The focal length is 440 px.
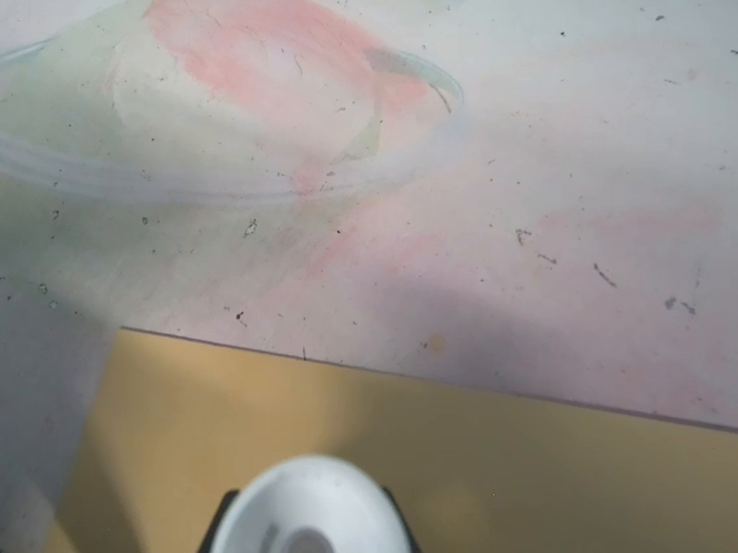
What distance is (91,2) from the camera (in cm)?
23.3

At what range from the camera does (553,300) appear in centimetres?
17.5

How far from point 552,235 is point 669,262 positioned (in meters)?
0.041

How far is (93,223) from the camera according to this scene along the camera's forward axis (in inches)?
6.99

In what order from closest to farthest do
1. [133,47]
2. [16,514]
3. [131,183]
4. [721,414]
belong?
[16,514], [721,414], [131,183], [133,47]

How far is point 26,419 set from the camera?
145 millimetres

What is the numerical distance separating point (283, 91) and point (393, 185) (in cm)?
7.3

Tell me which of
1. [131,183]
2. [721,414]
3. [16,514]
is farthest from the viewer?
[131,183]

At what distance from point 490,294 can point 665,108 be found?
0.119 meters

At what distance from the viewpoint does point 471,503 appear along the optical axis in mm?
147

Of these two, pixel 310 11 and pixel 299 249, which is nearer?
pixel 299 249

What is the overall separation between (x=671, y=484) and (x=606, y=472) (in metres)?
0.019

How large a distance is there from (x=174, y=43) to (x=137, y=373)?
16.8cm

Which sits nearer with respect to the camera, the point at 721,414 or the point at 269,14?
the point at 721,414

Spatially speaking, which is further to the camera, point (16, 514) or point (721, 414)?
point (721, 414)

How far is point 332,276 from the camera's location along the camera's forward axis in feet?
0.570

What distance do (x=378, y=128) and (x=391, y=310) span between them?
0.272 feet

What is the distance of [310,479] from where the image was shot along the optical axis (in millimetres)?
74

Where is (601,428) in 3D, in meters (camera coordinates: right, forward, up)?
(0.073, 0.158, -0.046)

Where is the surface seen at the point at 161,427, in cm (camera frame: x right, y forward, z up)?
(-7.3, 14.8, -5.0)

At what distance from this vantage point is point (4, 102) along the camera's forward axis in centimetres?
20.2

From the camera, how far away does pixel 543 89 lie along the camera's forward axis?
0.216 m

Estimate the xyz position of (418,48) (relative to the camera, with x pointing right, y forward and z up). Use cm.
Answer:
(2.4, 22.4, 10.7)
